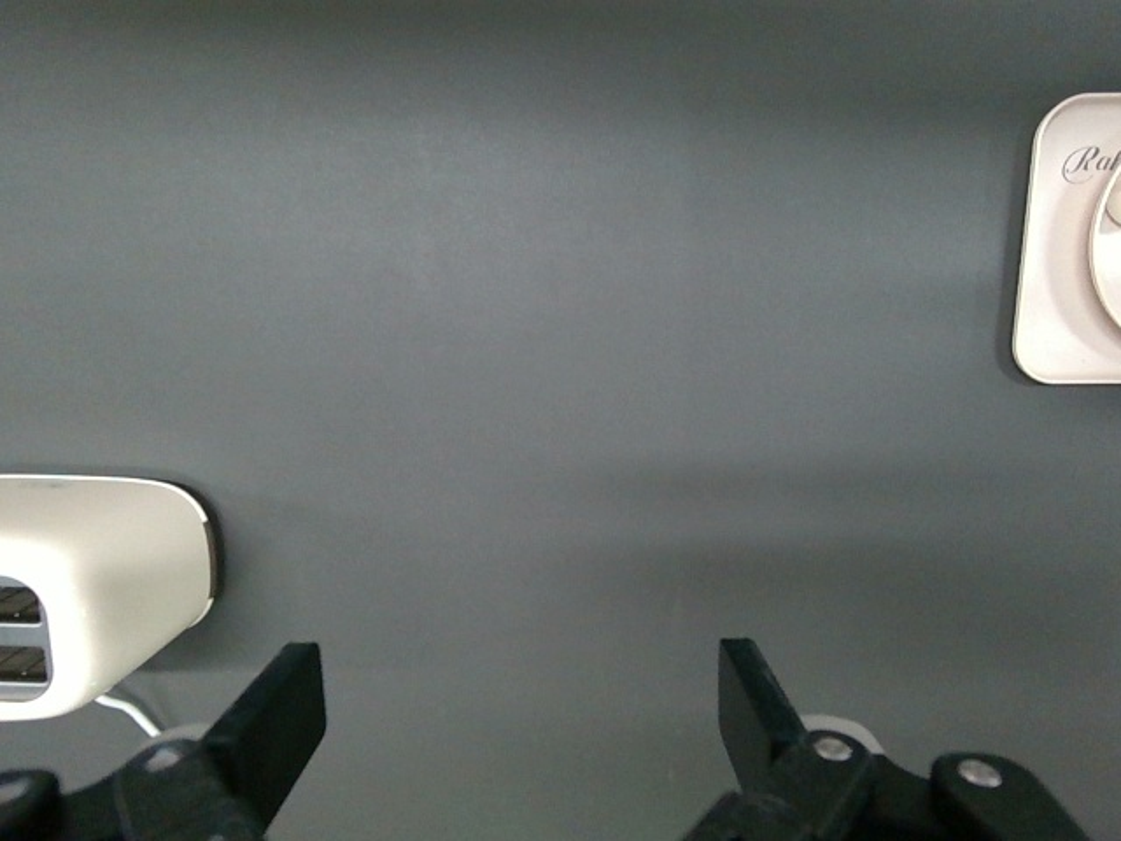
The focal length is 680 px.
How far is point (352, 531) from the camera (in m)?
0.59
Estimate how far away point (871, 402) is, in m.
0.57
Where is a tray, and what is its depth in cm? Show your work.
Position in the image: (1051, 263)
Edges: (1065, 100), (1065, 384)
Size in pixels = 384 - 100 = 284 px
Physical size ≈ 22.2 cm
Distance = focal length * physical size / size in pixels = 680 * 22.2 / 284 = 53.2 cm
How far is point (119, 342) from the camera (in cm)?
56.9
